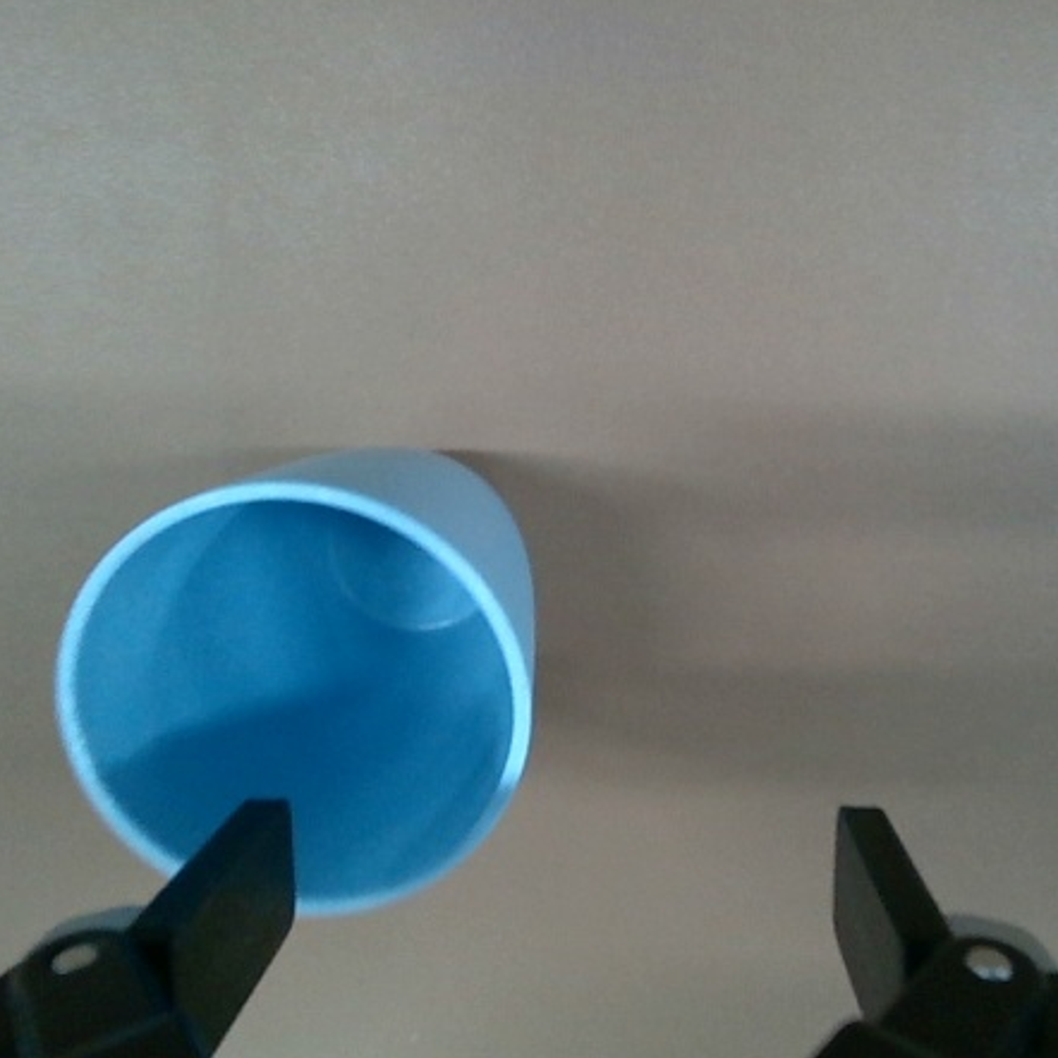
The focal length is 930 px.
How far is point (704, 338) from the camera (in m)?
0.244
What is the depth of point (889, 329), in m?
0.245
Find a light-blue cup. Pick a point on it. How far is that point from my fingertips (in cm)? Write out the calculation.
Where the fingertips would meet: at (572, 826), depth ≈ 16.4 cm
Light-blue cup: at (305, 635), depth ≈ 23.6 cm
Ahead = object depth − fingertip depth = 23.6 − 16.4 = 7.2 cm
Right of the fingertips ≈ -7.3 cm
Down from the fingertips ≈ -2.2 cm
Distance = √(ahead² + right² + down²) = √(7.2² + (-7.3)² + (-2.2)²) = 10.5 cm
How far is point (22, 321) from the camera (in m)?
0.238
